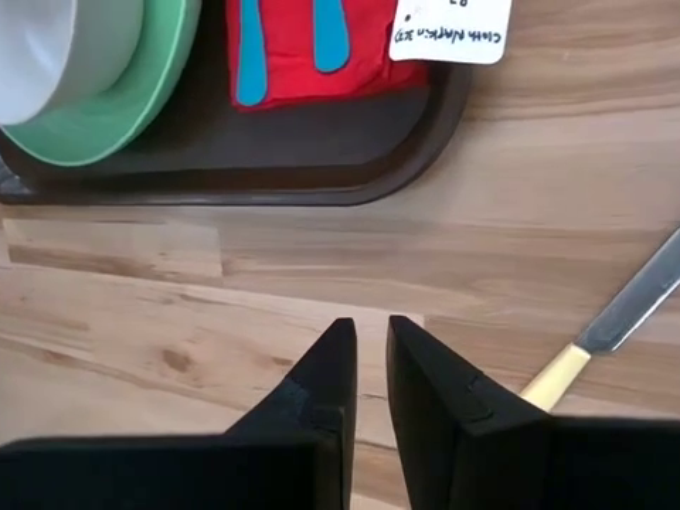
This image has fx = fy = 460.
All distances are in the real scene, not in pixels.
The vector from the spot at pixel (x=425, y=60) to the spot at pixel (x=676, y=357) has a length of 17 centimetres.
The z-distance from the camera to the white paper tag at (x=451, y=29) is 19 centimetres.
The knife at (x=649, y=289) lies at roughly 21 centimetres from the camera.
Along the camera's viewing axis, the spot at pixel (x=145, y=356) is 38 centimetres out.
Measured from the camera, the spot at pixel (x=318, y=391) is 7 centimetres away.
